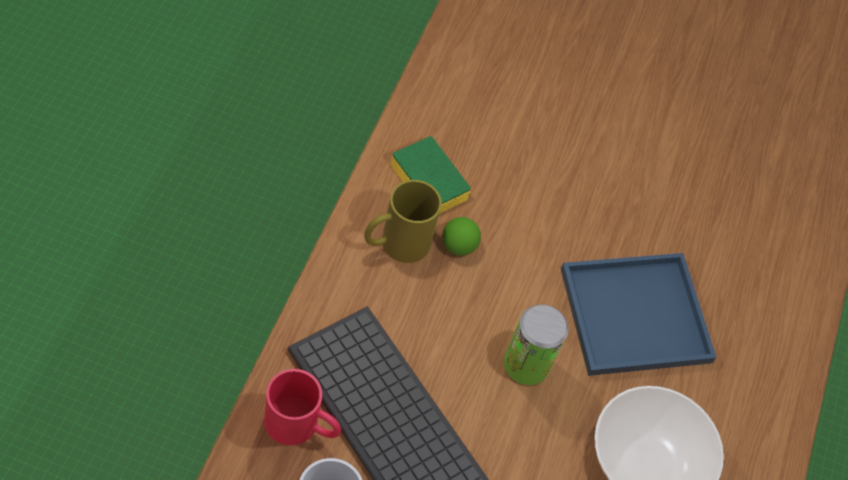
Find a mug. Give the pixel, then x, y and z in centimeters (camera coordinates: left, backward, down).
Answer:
(296,402), at (17.1, -175.7, 21.8)

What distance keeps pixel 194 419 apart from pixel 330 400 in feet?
3.355

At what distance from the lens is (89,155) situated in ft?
9.869

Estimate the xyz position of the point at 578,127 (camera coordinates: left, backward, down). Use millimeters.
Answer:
(-246, -2079, -179)

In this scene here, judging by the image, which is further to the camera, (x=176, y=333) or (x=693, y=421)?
(x=176, y=333)

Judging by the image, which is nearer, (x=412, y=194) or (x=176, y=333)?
(x=412, y=194)

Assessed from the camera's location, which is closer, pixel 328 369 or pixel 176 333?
pixel 328 369

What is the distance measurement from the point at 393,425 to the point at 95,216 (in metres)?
1.402

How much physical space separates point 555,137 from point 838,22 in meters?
0.603

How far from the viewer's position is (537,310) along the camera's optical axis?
68.78 inches

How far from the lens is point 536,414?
1801mm

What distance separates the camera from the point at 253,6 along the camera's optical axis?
3.313 meters

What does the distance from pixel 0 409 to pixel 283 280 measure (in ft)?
2.145

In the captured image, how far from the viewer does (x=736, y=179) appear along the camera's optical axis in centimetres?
206.8

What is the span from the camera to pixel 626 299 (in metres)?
1.917

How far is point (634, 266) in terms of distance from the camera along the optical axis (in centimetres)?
195.0

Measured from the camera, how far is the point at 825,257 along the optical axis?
201.1 centimetres

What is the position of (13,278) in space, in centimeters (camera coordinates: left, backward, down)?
(88.4, -281.6, 8.3)
